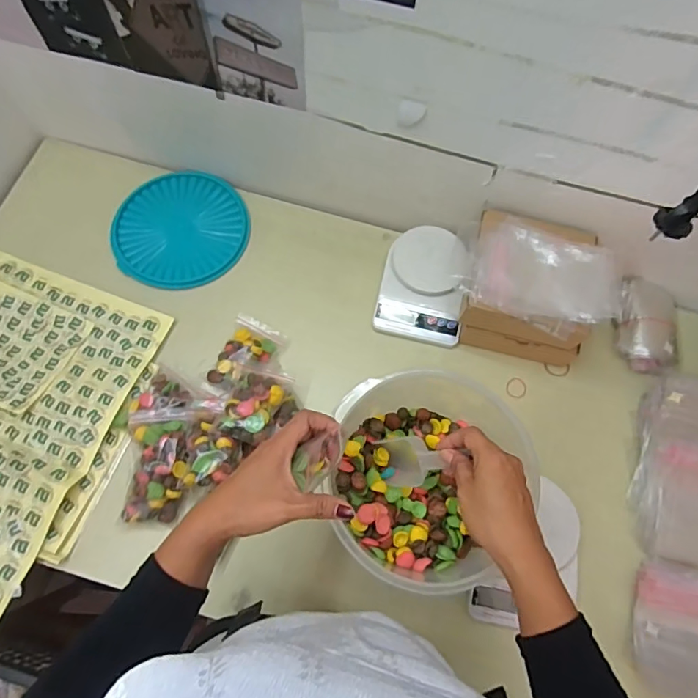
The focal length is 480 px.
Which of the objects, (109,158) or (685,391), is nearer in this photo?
(685,391)

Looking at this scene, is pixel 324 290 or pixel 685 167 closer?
pixel 685 167

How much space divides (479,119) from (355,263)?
0.280 meters

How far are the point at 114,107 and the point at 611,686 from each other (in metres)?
0.959

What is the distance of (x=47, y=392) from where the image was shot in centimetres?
65.1

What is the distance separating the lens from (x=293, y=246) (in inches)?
29.92

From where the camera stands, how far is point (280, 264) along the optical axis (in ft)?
2.477

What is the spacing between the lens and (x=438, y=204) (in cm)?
71.0

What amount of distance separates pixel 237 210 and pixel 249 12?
301mm

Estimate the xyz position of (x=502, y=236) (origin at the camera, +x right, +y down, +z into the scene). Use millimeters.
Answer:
(203, -149, 638)

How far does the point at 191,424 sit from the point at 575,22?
0.591m

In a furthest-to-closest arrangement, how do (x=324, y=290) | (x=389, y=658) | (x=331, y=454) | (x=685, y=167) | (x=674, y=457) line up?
(x=324, y=290)
(x=674, y=457)
(x=685, y=167)
(x=331, y=454)
(x=389, y=658)

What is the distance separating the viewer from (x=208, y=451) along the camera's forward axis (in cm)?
58.7

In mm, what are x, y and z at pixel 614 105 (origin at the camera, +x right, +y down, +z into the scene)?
(272, -249, 494)

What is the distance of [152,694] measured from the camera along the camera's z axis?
0.256 metres

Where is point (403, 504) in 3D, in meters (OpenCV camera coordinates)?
(0.062, 0.176, 0.547)

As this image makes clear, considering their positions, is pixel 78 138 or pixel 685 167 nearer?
pixel 685 167

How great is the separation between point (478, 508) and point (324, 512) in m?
0.134

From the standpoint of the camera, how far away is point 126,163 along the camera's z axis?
2.704 ft

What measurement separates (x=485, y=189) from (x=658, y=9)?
0.272m

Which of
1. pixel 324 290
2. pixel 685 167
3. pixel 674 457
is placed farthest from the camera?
pixel 324 290

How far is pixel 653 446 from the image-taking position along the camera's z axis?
633mm

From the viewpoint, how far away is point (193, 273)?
29.23 inches
